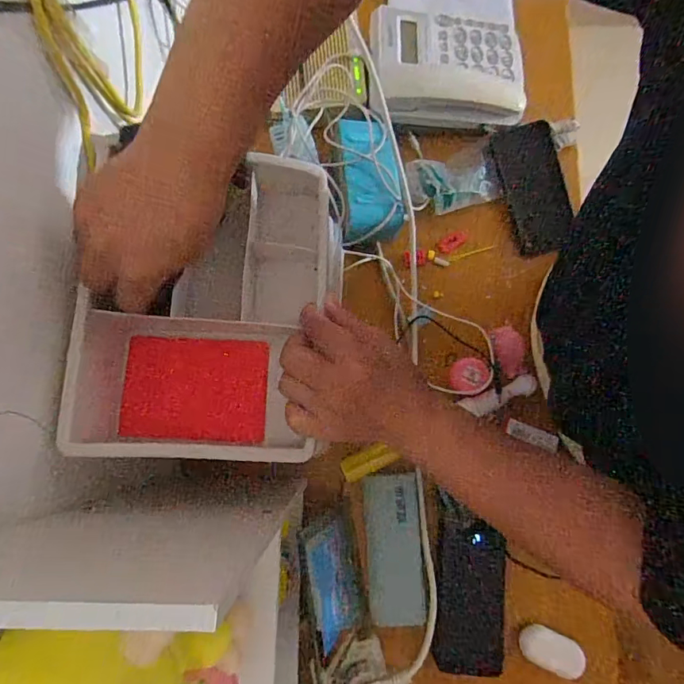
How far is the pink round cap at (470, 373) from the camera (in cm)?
55.0
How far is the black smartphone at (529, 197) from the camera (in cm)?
60.5
